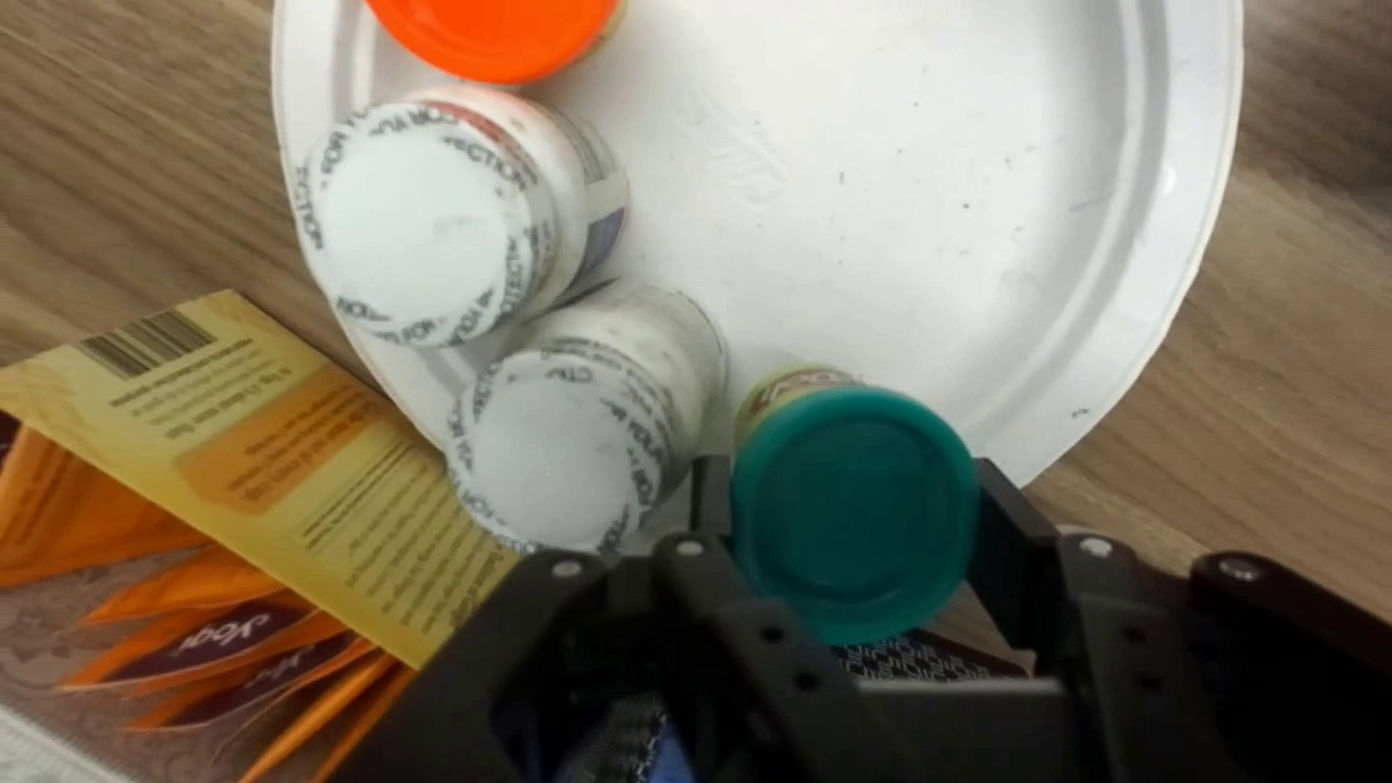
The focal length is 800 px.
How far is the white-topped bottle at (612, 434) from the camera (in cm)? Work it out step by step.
Actual span ≈ 3.8 cm
Endpoints: (508, 343), (674, 489)
Apparent span = √((674 − 508)² + (489 − 343)²) = 221 px
Depth = focal length × actual span ÷ apparent span = 800 × 3.8 ÷ 221 = 13.8 cm
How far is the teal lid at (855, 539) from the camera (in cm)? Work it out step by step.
Actual span ≈ 4.9 cm
Endpoints: (851, 386), (859, 642)
Apparent span = √((859 − 851)² + (642 − 386)²) = 256 px
Depth = focal length × actual span ÷ apparent span = 800 × 4.9 ÷ 256 = 15.3 cm
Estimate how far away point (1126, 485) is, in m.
0.23
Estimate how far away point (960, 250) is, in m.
0.20
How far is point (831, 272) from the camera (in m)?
0.21
